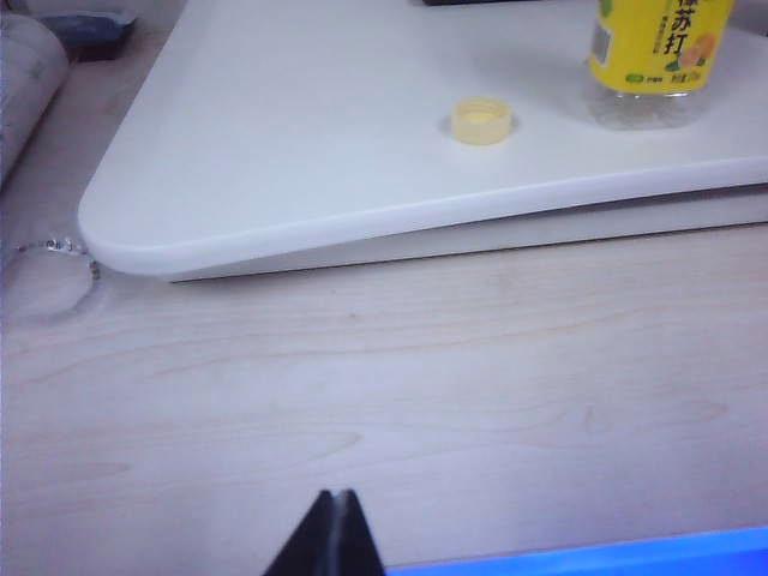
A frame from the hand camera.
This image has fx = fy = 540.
Edge to edge, how wide is the yellow bottle cap near (483, 120)?
Answer: 3.5cm
The yellow bottle cap near (483, 120) — depth?
Answer: 30.0cm
